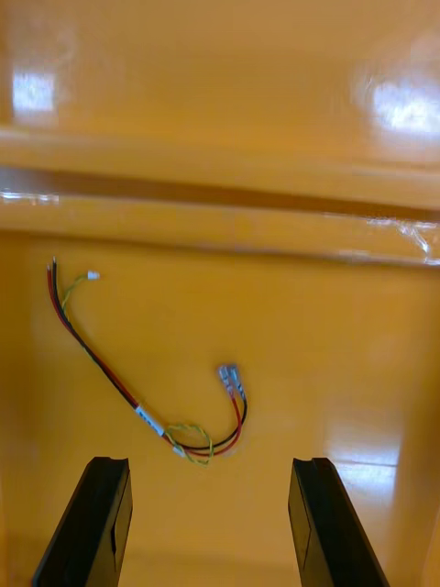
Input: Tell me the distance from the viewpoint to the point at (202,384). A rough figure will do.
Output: 9 inches.
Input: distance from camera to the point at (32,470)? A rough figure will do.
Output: 10 inches.
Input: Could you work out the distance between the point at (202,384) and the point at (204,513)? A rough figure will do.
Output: 4 inches.
